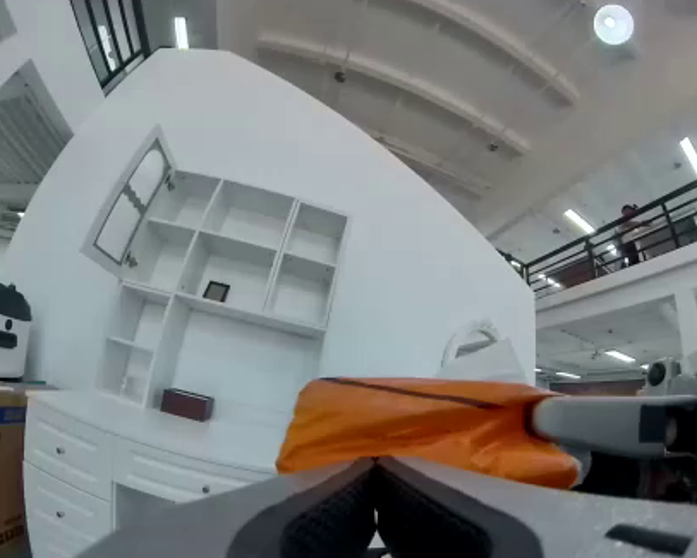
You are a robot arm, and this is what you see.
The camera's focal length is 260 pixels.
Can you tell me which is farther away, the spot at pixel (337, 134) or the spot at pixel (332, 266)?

spot at pixel (337, 134)

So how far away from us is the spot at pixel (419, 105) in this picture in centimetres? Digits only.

393

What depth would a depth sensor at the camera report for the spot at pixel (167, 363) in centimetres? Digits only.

102

